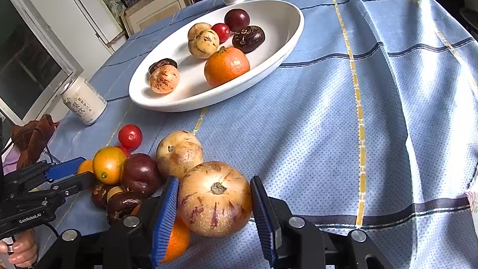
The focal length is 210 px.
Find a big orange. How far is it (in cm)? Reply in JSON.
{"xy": [228, 63], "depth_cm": 19.4}
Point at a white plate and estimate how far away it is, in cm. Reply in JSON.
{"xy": [280, 19], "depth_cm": 26.4}
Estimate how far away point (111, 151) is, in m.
0.188
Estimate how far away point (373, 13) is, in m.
0.207
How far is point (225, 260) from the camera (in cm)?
12.0
